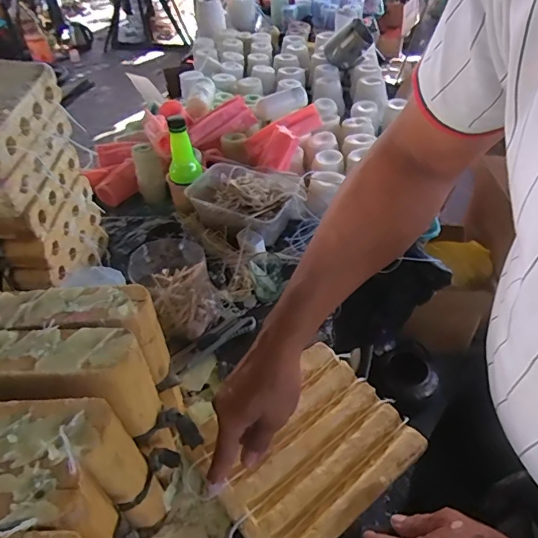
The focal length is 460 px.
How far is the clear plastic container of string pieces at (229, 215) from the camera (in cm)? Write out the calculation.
Edge pixels: (185, 191), (308, 213)
Physical span ≈ 21.7 cm
Span in pixels = √((308 - 185)² + (213 - 191)²) = 125 px
Distance from the camera = focal length × physical span / span in pixels = 460 × 21.7 / 125 = 79.9 cm
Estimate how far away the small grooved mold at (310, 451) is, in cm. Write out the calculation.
Edge pixels: (375, 391), (241, 531)
Physical span ≈ 21.9 cm
Span in pixels = √((375 - 241)² + (531 - 391)²) = 194 px
Distance from the camera = focal length × physical span / span in pixels = 460 × 21.9 / 194 = 51.9 cm
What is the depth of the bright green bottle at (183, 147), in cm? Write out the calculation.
Edge pixels: (179, 115), (181, 186)
Physical span ≈ 12.2 cm
Span in pixels = √((181 - 179)² + (186 - 115)²) = 71 px
Distance from the camera = focal length × physical span / span in pixels = 460 × 12.2 / 71 = 79.0 cm
